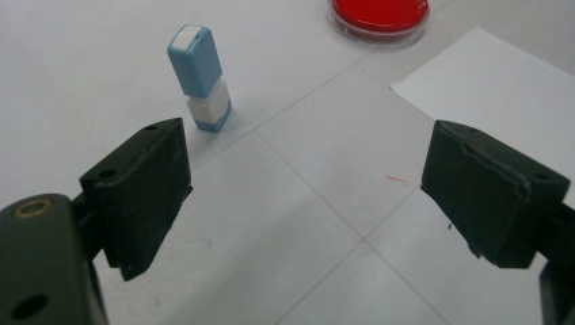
Prompt: depth from camera for the small blue case
A) 3.0 cm
B) 6.4 cm
C) 13.7 cm
D) 29.1 cm
Response: C) 13.7 cm

Prompt: How long is the small blue case?
A) 3.5 cm
B) 2.2 cm
C) 1.3 cm
D) 0.8 cm
Response: A) 3.5 cm

Prompt: I'm wondering whether the small blue case is less wide than 5 cm.
A) No
B) Yes
Response: B) Yes

